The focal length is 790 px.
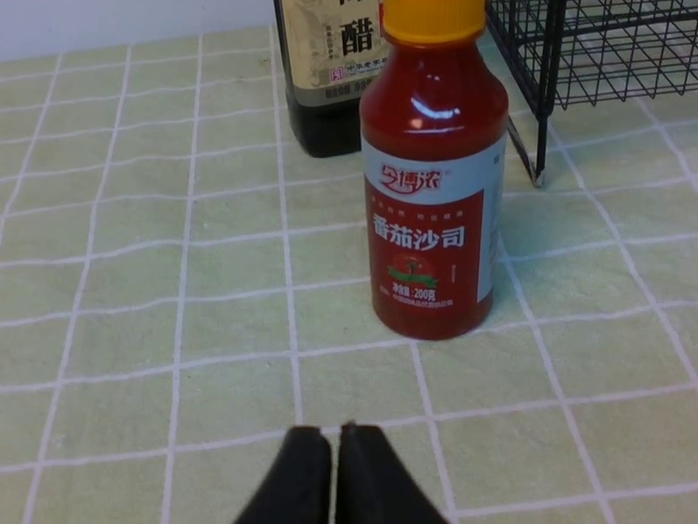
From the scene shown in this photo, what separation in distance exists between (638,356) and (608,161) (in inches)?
5.11

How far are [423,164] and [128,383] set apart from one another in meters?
0.15

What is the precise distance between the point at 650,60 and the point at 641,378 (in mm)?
247

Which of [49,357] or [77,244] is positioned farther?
[77,244]

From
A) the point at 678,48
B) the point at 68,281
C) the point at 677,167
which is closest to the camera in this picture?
the point at 68,281

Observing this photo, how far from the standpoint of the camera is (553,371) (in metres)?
0.30

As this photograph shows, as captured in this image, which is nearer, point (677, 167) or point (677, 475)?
point (677, 475)

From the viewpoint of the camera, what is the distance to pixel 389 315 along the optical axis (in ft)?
1.05

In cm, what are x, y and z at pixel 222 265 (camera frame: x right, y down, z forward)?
(-5.8, 0.2, 36.3)

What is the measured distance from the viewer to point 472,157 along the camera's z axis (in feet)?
0.87

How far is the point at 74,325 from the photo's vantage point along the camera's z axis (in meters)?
0.34

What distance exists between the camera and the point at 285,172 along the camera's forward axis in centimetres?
41.8

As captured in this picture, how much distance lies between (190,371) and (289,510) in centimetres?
23.4

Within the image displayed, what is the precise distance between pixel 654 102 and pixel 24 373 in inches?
13.64

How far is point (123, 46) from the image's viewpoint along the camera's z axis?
547 millimetres

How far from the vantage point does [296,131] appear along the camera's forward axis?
42.9 centimetres

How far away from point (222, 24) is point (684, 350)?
1.252 feet

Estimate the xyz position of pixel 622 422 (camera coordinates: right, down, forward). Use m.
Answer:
(0.096, 0.057, 0.283)

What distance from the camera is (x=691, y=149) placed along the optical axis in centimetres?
40.4

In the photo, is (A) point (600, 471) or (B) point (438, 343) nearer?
(A) point (600, 471)

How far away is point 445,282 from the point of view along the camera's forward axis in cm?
29.8

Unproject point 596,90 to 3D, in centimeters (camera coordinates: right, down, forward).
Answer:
(13.6, -9.4, 44.7)

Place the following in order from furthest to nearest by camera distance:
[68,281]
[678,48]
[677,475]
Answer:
[678,48]
[68,281]
[677,475]
